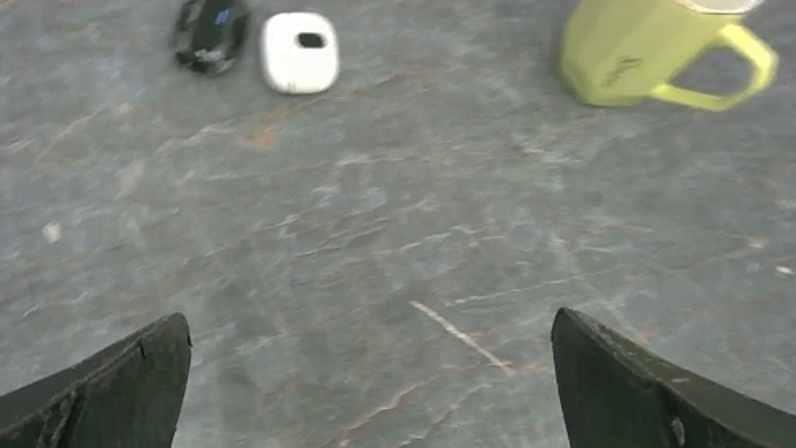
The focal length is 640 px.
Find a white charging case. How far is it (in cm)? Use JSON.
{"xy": [298, 42], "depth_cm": 38.4}
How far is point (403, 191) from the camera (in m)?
0.386
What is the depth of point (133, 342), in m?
0.123
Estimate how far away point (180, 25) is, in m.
0.374
